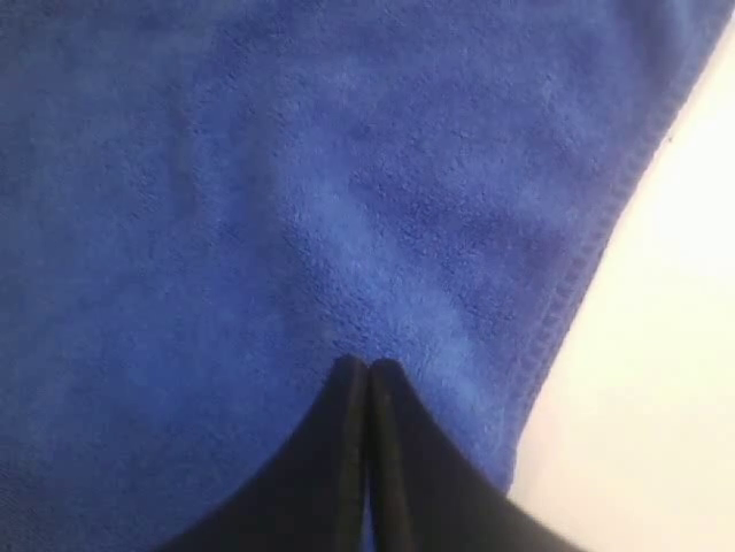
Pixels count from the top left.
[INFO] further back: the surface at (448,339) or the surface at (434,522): surface at (448,339)
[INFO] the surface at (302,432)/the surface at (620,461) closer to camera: surface at (302,432)
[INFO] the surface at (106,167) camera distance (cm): 16.8
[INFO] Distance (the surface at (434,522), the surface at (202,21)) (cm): 15.8
